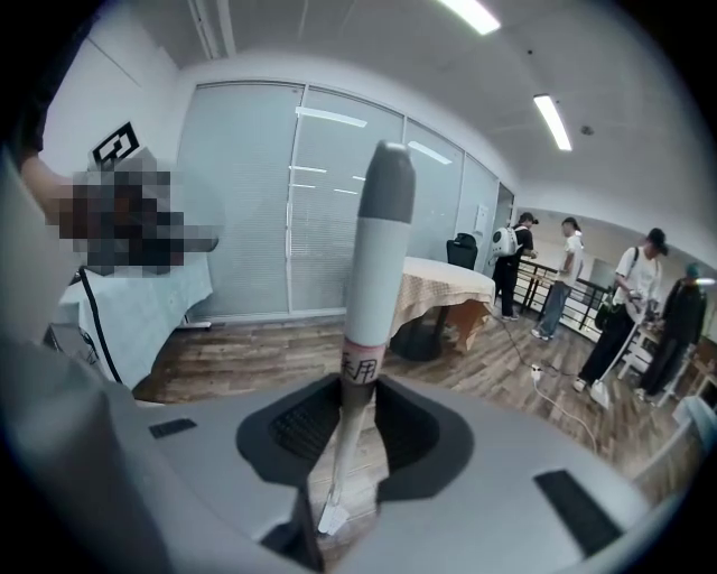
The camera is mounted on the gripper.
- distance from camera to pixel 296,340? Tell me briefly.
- About 1.39 m.
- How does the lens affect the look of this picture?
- Strong fisheye distortion with dark corners
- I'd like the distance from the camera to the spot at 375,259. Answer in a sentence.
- I'd say 0.07 m.
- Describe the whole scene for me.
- A grey gripper holds a white pen-like object with a grey top in the middle of a fisheye view. Behind it is a room with a wood-look floor, glass partitions with blinds, and tables draped with cloths. Several people stand on the right side, and a pixelated patch covers part of the left side.
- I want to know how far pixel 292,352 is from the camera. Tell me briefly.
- 1.24 m.
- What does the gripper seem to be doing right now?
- Holding a pen-like object upright
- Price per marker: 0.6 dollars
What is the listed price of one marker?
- One marker is listed at 0.6 dollars.
